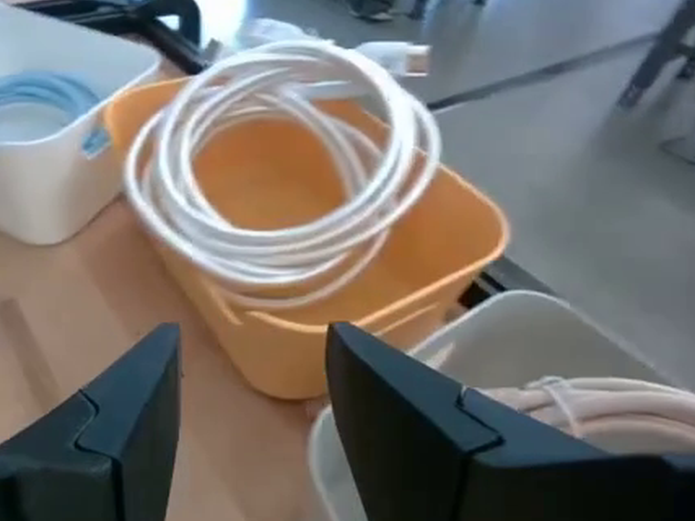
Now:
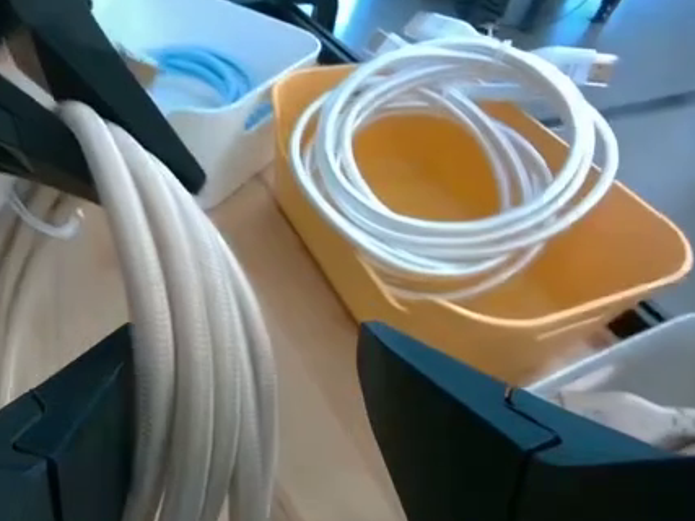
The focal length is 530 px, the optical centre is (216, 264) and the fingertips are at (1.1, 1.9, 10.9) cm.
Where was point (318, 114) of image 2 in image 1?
[153, 132]
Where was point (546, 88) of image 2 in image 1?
[366, 83]
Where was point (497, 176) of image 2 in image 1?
[340, 174]
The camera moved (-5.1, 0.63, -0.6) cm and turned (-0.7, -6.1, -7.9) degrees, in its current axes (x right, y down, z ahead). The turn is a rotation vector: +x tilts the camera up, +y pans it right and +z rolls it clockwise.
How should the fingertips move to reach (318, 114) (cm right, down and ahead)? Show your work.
Same point in image 1: (153, 132)
Lens distortion: small
Without the rotation = (153, 132) rotated by (0.7, 6.1, 7.9) degrees = (229, 122)
Parallax in x = 229 - 318 = -89 px
Pixels from centre = 229 - 216 = 13 px
Depth = (focal length * move right - pixels from centre * move ahead) / parallax = (530 * (-5.1) - 13 * (-0.6)) / (-89) = (-2703 - (-7.8)) / (-89) = -2695.2 / (-89) = 30.3 cm
Right of the camera = (x - centre x) * depth / focal length = (318 - 216) * 30.3 / 530 = 5.8 cm
Down from the camera = (y - centre y) * depth / focal length = (114 - 264) * 30.3 / 530 = -8.6 cm
Offset = (right, down, depth) - fingertips = (5.8, -8.6, 30.3) - (1.1, 1.9, 10.9) = (4.7, -10.5, 19.4) cm
Would closing now pinch that exact spot? no
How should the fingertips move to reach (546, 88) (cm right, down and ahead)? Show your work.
Same point in image 1: (366, 83)
Lens distortion: small
Without the rotation = (366, 83) rotated by (0.7, 6.1, 7.9) degrees = (455, 96)
Parallax in x = 455 - 546 = -91 px
Pixels from centre = 455 - 216 = 239 px
Depth = (focal length * move right - pixels from centre * move ahead) / parallax = (530 * (-5.1) - 239 * (-0.6)) / (-91) = (-2703 - (-143.4)) / (-91) = -2559.6 / (-91) = 28.1 cm
Right of the camera ≈ 17.7 cm
Down from the camera ≈ -9.4 cm
Offset = (right, down, depth) - fingertips = (17.7, -9.4, 28.1) - (1.1, 1.9, 10.9) = (16.6, -11.3, 17.2) cm
Would closing now pinch that exact spot? no
